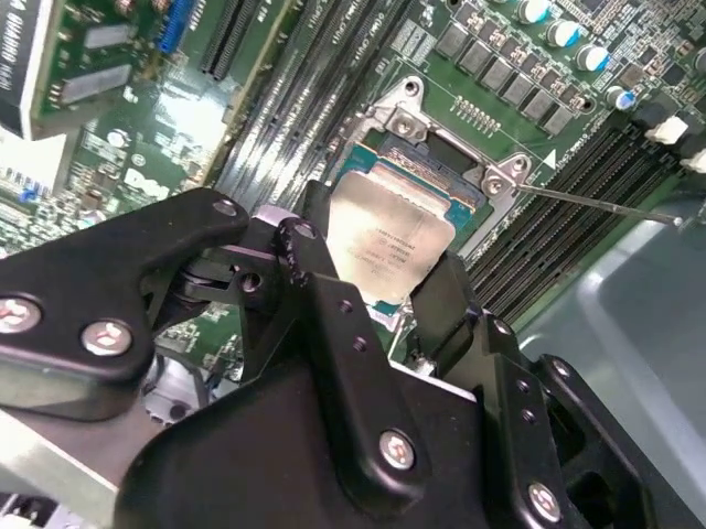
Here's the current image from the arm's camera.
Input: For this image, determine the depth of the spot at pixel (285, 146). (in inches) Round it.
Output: It's about 7 inches away.
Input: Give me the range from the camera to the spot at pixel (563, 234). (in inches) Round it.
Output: 8 inches or so.
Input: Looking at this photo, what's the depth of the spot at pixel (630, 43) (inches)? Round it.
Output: Around 6 inches.
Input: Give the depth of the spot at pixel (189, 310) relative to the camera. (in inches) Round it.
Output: The depth is 4 inches.
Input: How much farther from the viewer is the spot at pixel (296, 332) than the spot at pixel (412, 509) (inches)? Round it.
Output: Something like 1 inch.
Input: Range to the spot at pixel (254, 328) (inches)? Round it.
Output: Estimated at 4 inches.
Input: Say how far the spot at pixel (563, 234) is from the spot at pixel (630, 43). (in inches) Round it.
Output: The distance is about 3 inches.
